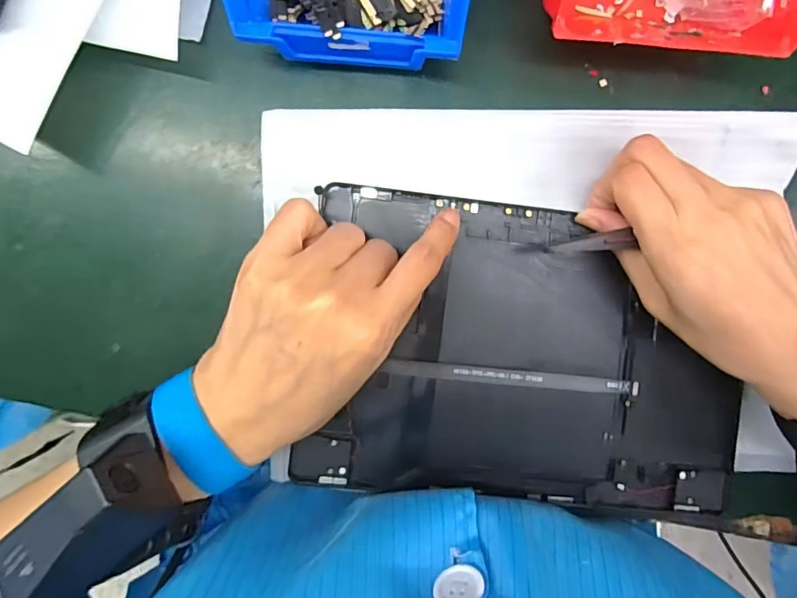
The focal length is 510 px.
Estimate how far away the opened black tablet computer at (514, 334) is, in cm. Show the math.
Edges: (291, 448), (725, 493)
True span ≈ 23.5 cm
Span in the image = √((725 - 291)² + (493 - 448)²) = 436 px
Distance from the camera = focal length · true span / span in the image = 510 · 23.5 / 436 = 27.5 cm
